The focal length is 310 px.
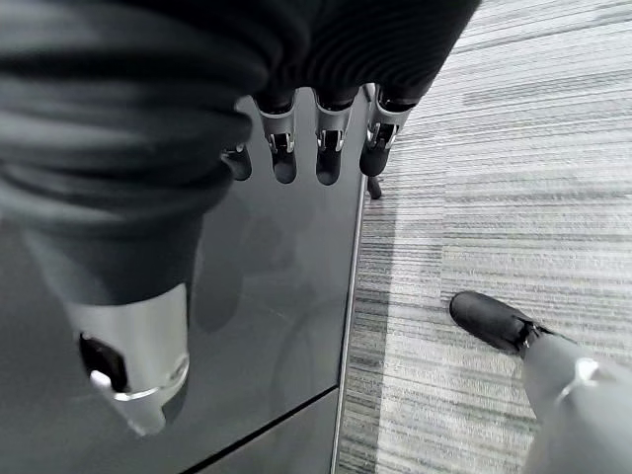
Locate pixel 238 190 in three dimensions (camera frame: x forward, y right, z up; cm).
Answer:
(20.9, -4.2, 4.2)

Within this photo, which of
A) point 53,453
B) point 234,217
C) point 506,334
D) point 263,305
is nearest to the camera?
point 53,453

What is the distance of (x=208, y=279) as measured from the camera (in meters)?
0.188

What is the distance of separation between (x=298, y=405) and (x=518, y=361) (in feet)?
1.340

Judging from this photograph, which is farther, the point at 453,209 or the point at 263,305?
the point at 453,209

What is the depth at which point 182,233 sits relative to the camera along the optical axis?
6.7 cm

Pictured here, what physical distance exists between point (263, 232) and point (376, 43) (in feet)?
0.573

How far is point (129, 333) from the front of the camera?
2.68 inches

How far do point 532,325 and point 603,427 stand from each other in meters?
0.299

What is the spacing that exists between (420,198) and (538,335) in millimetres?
308

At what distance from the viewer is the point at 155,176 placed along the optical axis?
5.7 centimetres

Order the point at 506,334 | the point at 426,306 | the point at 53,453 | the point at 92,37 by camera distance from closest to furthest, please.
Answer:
the point at 92,37 < the point at 53,453 < the point at 506,334 < the point at 426,306

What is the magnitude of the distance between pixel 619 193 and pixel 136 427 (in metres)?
0.696

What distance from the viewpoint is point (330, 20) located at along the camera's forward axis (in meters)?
0.065

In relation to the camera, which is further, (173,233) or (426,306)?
(426,306)

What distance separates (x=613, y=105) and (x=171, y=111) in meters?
0.752

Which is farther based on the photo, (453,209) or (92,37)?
(453,209)

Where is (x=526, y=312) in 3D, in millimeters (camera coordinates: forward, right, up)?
(509, 368, -99)

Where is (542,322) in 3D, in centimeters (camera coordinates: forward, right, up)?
(49.7, 38.6, -11.3)

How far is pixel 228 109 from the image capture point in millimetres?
61

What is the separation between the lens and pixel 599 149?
1.677ft

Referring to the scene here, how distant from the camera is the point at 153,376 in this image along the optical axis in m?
0.077

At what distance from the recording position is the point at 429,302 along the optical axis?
575 mm
